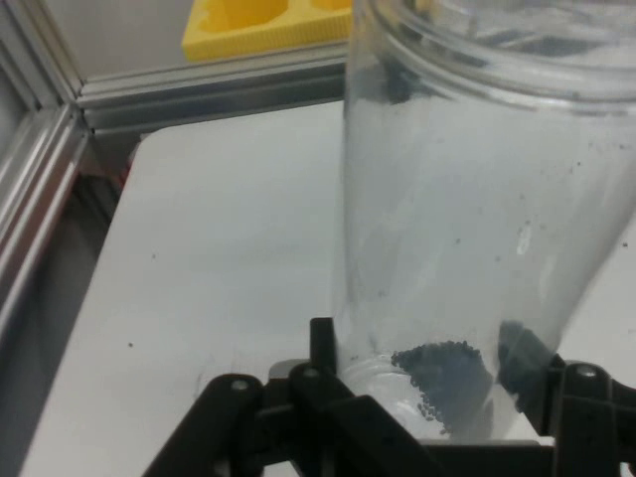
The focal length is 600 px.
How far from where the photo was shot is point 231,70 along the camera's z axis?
741mm

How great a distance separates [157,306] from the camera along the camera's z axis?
1.451 ft

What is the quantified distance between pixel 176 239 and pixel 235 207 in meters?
0.055

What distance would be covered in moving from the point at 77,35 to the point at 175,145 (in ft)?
1.463

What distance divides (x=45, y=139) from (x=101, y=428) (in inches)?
17.40

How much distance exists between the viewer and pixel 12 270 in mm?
593

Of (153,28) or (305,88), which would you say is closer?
(305,88)

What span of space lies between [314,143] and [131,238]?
181 millimetres

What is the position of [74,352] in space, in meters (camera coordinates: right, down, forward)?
(-0.172, 0.080, 0.426)

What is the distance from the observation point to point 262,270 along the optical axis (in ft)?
1.472

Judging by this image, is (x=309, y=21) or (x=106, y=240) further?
(x=309, y=21)

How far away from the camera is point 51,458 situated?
0.369 meters

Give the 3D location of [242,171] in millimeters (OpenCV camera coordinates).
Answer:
(-68, -60, 538)

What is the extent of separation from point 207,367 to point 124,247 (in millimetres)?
151

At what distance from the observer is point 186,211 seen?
20.23 inches

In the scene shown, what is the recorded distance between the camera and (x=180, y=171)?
0.554 meters

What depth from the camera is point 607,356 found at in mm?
351

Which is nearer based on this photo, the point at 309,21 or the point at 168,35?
the point at 309,21

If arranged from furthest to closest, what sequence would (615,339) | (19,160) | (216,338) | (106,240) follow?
(19,160), (106,240), (216,338), (615,339)

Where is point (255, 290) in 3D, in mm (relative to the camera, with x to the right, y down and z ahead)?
(-45, 38, 436)

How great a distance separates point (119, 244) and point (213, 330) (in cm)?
13.4

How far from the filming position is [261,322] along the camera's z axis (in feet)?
1.359

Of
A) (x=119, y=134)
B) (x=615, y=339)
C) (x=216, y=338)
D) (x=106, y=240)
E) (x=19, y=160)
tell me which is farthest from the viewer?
(x=119, y=134)
